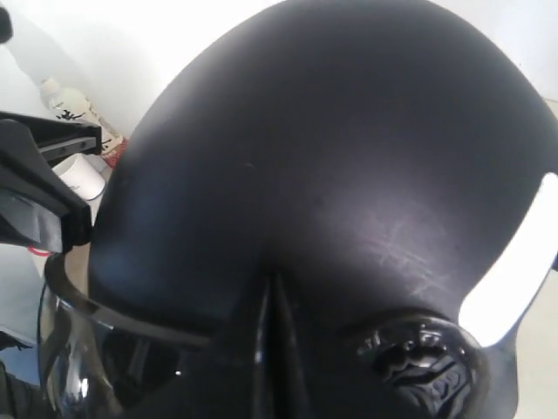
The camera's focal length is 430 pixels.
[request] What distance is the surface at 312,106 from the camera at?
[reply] The depth is 12.5 cm.
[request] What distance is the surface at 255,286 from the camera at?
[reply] The depth is 10.9 cm.
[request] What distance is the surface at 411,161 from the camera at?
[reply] The depth is 11.9 cm.
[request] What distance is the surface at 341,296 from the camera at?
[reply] The depth is 11.6 cm.
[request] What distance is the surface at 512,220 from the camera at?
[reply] The depth is 12.3 cm.
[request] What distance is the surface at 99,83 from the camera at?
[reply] The depth is 81.4 cm.
